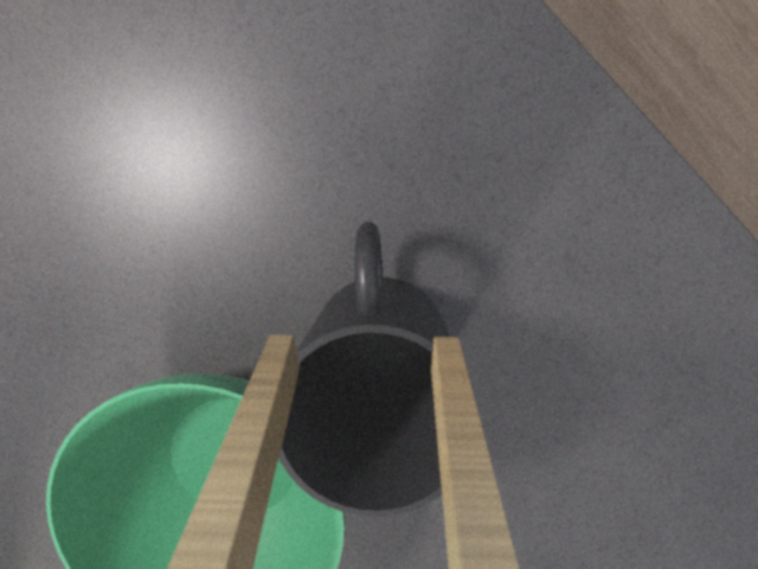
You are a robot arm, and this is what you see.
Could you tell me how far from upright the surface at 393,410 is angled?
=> 0 degrees
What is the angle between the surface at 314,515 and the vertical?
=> 40 degrees
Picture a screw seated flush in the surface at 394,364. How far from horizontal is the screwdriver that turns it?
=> 90 degrees
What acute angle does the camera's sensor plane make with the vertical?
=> 79 degrees
